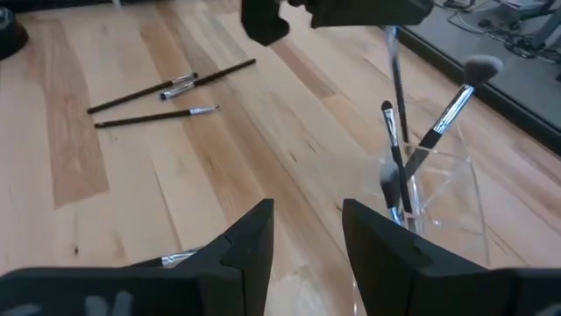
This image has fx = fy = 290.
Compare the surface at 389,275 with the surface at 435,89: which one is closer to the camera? The surface at 389,275
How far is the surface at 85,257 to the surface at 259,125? 20.9 centimetres
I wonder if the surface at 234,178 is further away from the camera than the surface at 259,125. No
